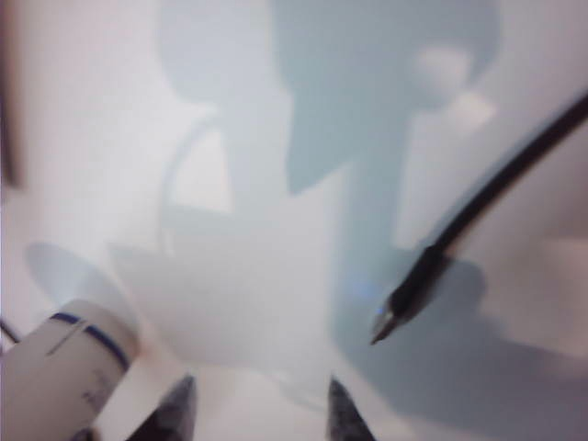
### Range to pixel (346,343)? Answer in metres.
0.173 m

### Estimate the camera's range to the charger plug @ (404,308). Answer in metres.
0.132 m

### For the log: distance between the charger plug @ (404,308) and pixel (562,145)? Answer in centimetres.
6.4 cm

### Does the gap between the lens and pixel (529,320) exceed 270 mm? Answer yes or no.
No

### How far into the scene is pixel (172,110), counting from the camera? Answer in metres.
0.134 m

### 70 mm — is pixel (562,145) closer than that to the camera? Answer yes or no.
No

